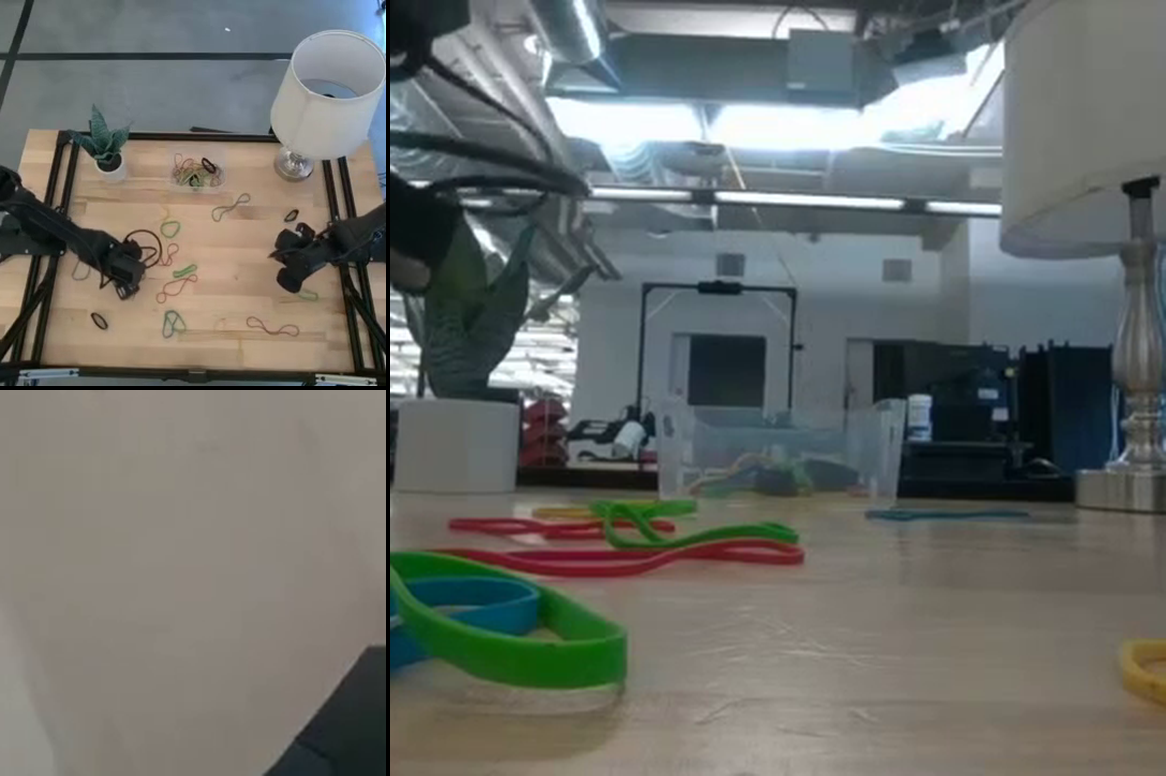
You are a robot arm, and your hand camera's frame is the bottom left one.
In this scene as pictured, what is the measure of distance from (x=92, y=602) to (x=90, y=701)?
0.025m

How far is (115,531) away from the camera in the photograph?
201mm

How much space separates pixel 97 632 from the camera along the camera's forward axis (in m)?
0.199

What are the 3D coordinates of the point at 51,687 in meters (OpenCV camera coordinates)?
(-0.035, 0.027, 0.202)

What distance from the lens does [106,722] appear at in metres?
0.196

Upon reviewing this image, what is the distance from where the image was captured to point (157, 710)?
19.3 cm

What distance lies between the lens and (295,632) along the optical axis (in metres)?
0.184

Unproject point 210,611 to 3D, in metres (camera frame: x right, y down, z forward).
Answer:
(0.005, 0.007, 0.191)

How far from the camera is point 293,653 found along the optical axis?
18.4 centimetres

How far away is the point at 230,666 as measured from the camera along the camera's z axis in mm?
188

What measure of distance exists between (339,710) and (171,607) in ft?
0.375

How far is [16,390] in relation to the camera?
0.699ft

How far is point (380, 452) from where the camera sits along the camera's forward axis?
18.2 centimetres

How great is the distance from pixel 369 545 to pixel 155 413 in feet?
0.218

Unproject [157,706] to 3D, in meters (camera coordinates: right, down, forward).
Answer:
(-0.008, 0.031, 0.193)
